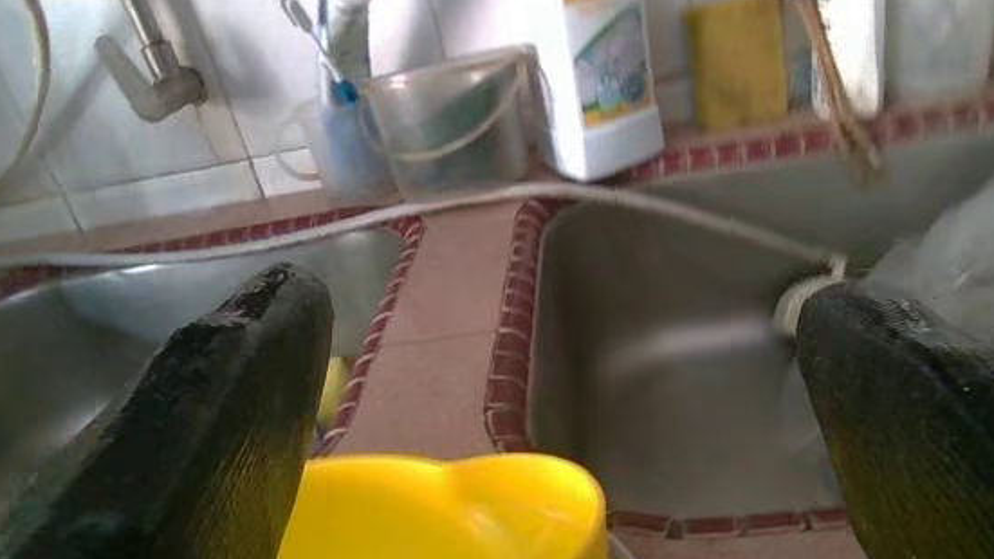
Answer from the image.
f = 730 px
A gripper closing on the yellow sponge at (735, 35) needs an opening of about 6 cm.
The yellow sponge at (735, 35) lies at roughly 52 cm from the camera.
